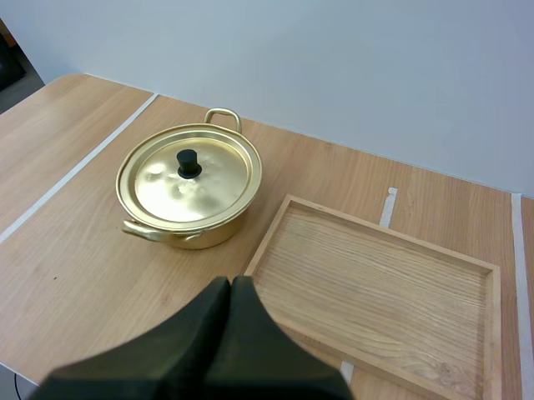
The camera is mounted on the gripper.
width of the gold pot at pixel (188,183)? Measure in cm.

Approx. 16.1 centimeters.

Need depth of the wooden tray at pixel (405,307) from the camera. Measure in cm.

Approx. 34.7 centimeters.

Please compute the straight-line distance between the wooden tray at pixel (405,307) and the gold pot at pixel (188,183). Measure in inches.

Approx. 10.8 inches.

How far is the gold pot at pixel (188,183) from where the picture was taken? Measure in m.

Approx. 0.365 meters.

